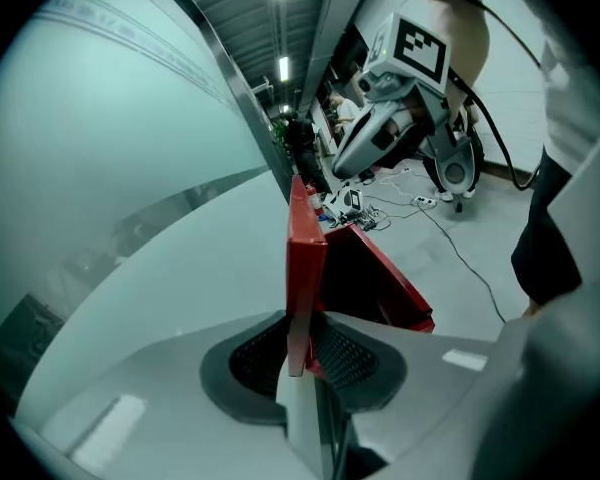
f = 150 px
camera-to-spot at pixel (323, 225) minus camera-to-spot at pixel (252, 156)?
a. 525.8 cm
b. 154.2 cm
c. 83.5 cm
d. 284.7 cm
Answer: c. 83.5 cm
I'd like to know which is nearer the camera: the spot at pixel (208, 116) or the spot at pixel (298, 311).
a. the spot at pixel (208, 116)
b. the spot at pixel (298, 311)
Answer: b. the spot at pixel (298, 311)
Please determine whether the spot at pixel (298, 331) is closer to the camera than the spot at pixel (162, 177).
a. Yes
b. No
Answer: a. Yes
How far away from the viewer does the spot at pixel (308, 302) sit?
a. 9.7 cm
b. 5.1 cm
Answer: a. 9.7 cm
